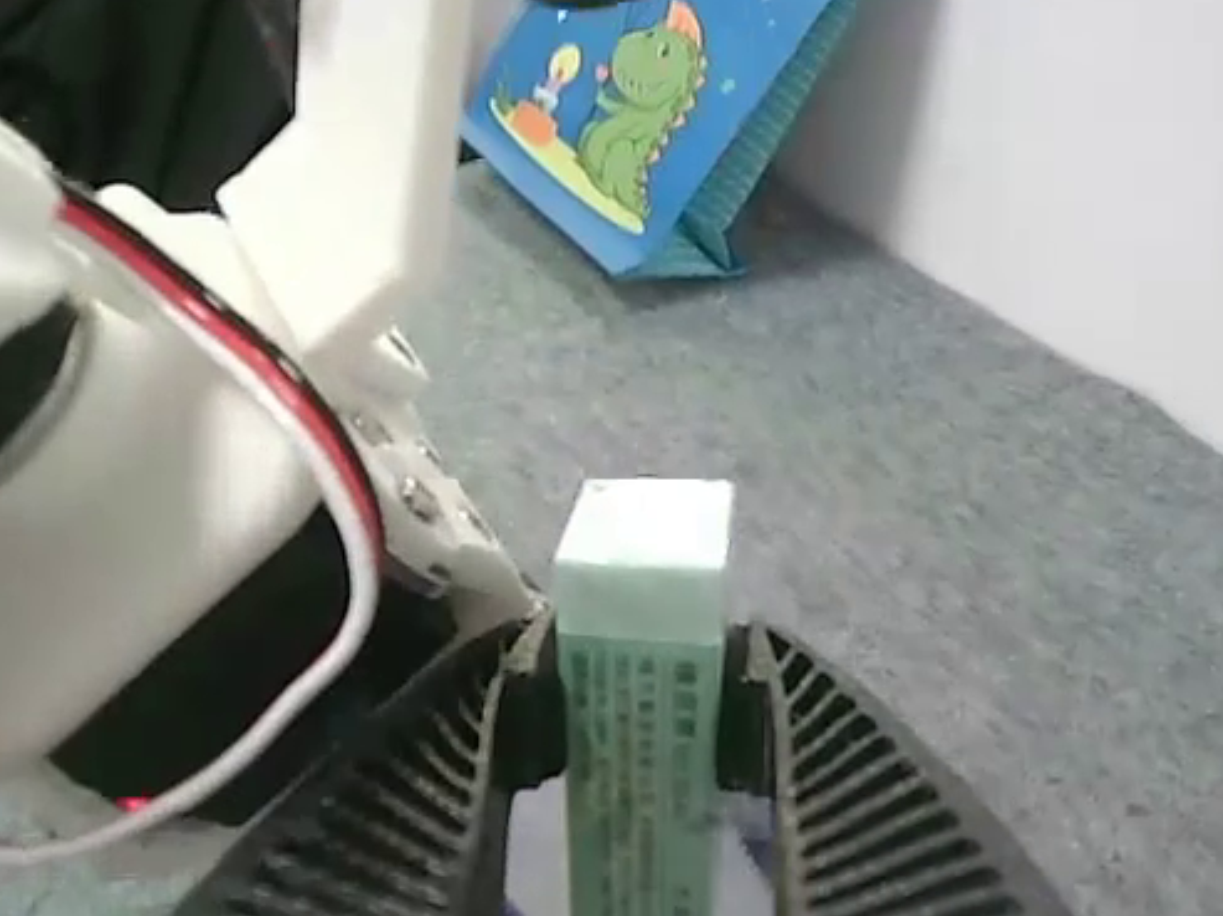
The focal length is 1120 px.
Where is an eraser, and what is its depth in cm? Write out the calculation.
Location: (641, 788)
Edge pixels: (568, 733), (714, 739)
Span in pixels = √((714 - 568)² + (739 - 733)²) = 146 px
Actual span ≈ 1.6 cm
Depth = focal length · actual span / span in pixels = 1120 · 1.6 / 146 = 12.3 cm
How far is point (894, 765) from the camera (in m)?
0.101
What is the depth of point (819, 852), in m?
0.091
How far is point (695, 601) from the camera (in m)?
0.111
